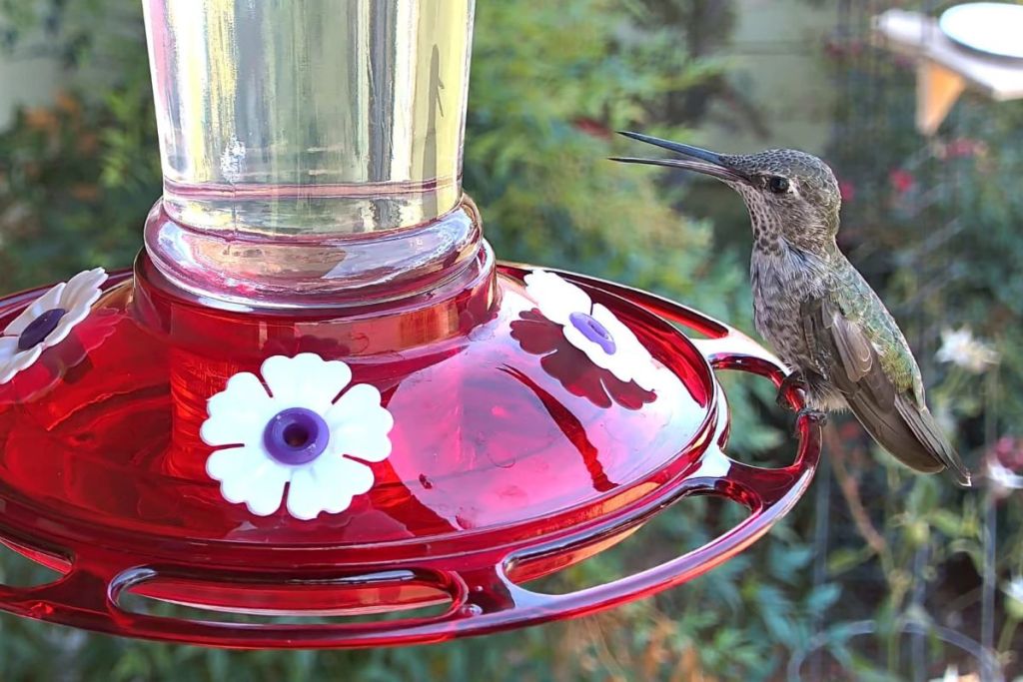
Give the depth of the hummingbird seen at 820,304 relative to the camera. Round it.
32 centimetres
